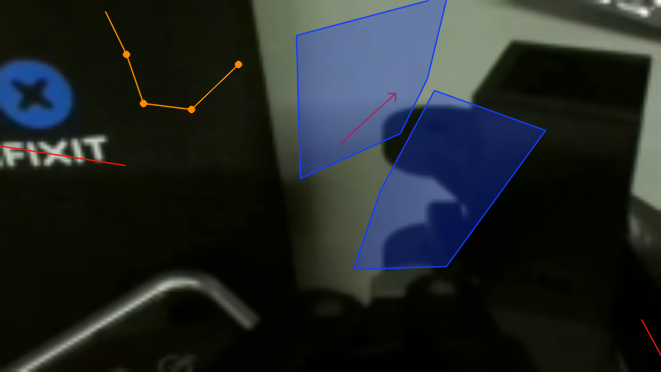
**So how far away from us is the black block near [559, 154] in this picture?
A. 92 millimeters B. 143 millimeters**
B. 143 millimeters

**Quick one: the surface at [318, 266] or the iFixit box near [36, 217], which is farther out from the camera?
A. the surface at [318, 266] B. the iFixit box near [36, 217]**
A. the surface at [318, 266]

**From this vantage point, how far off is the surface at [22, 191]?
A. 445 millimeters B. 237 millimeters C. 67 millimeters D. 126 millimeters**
B. 237 millimeters

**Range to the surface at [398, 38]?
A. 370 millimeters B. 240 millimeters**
B. 240 millimeters

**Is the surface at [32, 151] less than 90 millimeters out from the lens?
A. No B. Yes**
A. No

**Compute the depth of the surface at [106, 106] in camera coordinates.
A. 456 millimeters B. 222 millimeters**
B. 222 millimeters

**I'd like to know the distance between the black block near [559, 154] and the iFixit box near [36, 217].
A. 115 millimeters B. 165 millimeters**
B. 165 millimeters

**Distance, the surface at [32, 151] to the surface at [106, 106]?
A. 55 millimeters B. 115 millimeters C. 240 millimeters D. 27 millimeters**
D. 27 millimeters

